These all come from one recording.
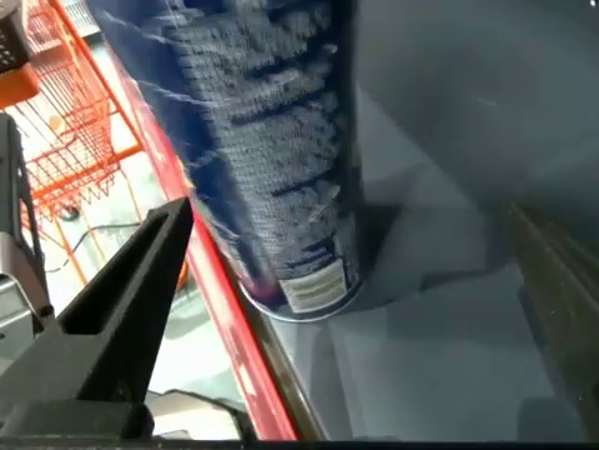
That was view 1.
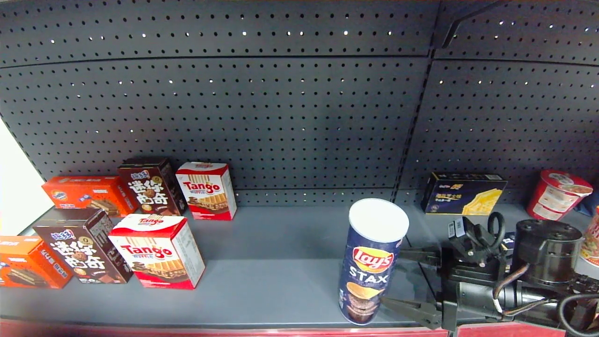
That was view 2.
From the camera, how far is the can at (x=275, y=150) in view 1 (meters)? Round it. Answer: 0.12 metres
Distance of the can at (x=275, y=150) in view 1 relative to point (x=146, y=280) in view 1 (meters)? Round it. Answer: 0.05 metres
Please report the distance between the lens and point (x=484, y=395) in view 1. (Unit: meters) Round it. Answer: 0.18 metres
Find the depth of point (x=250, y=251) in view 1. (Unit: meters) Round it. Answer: 0.16 metres
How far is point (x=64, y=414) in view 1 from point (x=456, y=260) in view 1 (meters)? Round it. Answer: 0.19 metres
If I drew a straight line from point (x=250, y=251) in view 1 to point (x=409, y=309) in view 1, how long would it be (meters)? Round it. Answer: 0.09 metres
